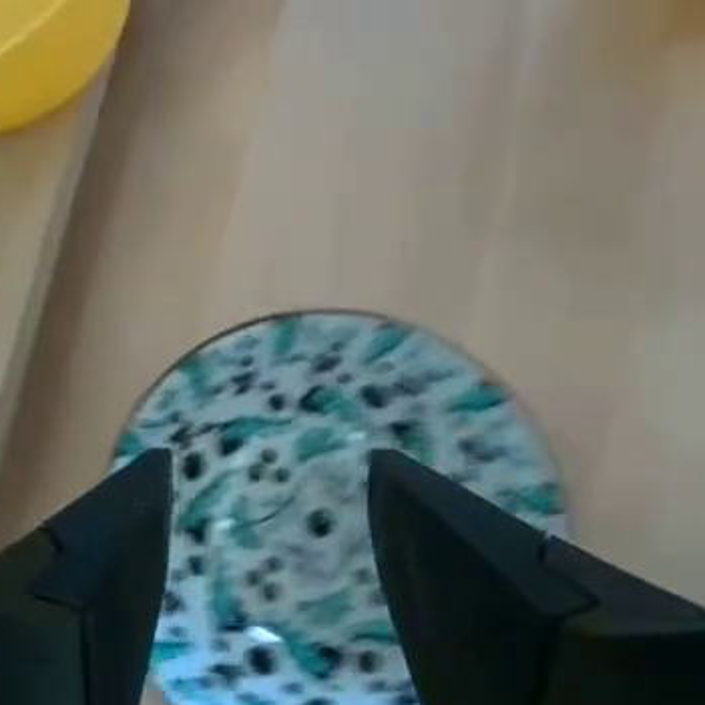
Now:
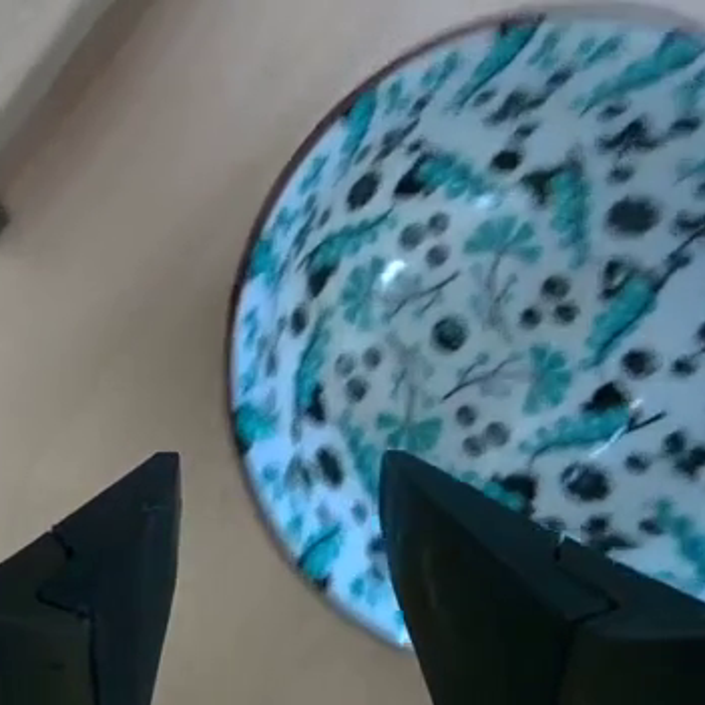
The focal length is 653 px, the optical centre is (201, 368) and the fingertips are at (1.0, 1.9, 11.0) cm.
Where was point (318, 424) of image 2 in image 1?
[244, 630]
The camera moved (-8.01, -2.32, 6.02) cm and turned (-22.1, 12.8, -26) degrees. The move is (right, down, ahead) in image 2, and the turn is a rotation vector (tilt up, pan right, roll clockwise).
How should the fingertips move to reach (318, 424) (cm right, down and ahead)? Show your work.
In image 1: (244, 630)
Lens distortion: small
Without the rotation = (244, 630) rotated by (22.1, -12.8, 26) degrees = (43, 336)
Disparity in x = 43 - 318 = -275 px
Pixels from centre = 43 - 201 = -158 px
Depth = (focal length × move right - pixels from centre × move ahead) / disparity = (653 × (-8.01) - (-158) × 6.02) / (-275) = (-5230.53 - (-951.16)) / (-275) = -4279.37 / (-275) = 15.6 cm
Right of the camera = (x - centre x) × depth / focal length = (318 - 201) × 15.6 / 653 = 2.8 cm
Down from the camera = (y - centre y) × depth / focal length = (424 - 368) × 15.6 / 653 = 1.3 cm
From the fingertips = (right, down, depth) - fingertips = (2.8, 1.3, 15.6) - (1.0, 1.9, 11.0) = (1.8, -0.6, 4.6) cm
Would the fingertips close on that exact spot? no
